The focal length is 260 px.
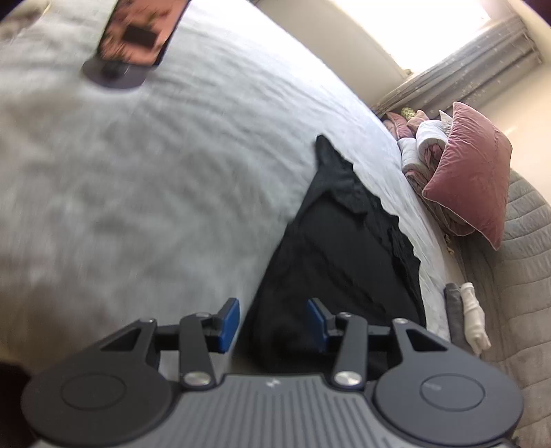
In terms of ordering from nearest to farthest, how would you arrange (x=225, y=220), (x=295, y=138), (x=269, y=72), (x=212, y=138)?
(x=225, y=220) < (x=212, y=138) < (x=295, y=138) < (x=269, y=72)

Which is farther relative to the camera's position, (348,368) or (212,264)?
(212,264)

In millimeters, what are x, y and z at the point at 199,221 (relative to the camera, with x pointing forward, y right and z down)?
(197, -58, -16)

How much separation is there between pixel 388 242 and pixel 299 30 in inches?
98.06

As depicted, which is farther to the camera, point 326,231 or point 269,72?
point 269,72

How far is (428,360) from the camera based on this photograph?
0.06 m

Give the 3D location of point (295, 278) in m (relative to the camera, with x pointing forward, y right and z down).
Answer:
(0.235, 0.021, 0.034)

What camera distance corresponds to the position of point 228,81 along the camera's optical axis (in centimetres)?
34.6

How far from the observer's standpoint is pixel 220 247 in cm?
20.1

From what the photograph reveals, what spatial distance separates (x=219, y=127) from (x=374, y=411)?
0.970 feet

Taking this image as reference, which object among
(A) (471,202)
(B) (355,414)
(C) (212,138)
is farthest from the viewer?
(A) (471,202)

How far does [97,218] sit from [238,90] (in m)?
0.31

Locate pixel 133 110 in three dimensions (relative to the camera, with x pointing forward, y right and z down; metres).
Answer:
(0.200, -0.136, -0.129)

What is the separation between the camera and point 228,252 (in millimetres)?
204

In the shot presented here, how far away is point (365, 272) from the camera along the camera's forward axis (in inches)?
13.18

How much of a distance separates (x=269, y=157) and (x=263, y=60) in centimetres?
41.2

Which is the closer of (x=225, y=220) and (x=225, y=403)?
(x=225, y=403)

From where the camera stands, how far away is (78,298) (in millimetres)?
111

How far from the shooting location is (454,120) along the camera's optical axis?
89.2cm

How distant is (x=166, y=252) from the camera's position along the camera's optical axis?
0.541 ft

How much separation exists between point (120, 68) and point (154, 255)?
234 millimetres

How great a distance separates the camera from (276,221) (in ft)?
0.86

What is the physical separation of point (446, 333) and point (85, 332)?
0.68 meters
